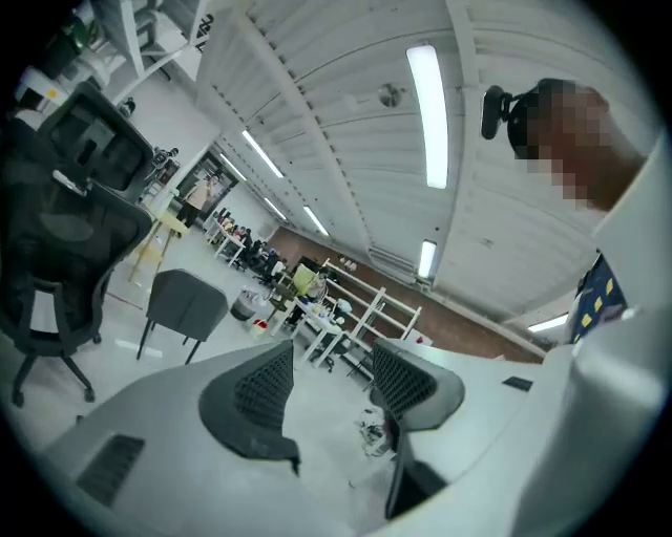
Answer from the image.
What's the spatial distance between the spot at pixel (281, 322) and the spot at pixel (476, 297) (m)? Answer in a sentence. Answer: The Euclidean distance from the spot at pixel (281, 322) to the spot at pixel (476, 297) measures 4.27 meters.
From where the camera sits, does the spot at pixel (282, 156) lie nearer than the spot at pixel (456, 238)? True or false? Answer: false
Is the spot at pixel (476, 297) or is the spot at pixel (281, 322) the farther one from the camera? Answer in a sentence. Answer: Between the spot at pixel (476, 297) and the spot at pixel (281, 322), the object deeper in the scene is the spot at pixel (476, 297).
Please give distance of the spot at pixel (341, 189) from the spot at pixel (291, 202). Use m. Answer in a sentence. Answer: The direct distance between the spot at pixel (341, 189) and the spot at pixel (291, 202) works out to 2.79 meters.
